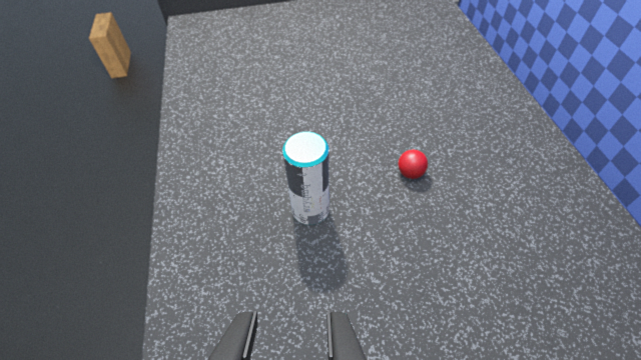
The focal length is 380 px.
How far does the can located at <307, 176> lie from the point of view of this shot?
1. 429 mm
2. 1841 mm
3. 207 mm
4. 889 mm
1.
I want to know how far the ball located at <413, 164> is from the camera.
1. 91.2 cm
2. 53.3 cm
2.
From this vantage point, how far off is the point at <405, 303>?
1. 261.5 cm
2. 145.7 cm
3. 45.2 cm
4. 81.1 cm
3.
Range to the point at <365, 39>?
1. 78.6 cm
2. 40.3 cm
1.
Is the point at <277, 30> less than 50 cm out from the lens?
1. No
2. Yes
1.
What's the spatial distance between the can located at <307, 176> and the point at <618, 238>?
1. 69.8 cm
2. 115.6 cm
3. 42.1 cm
3.
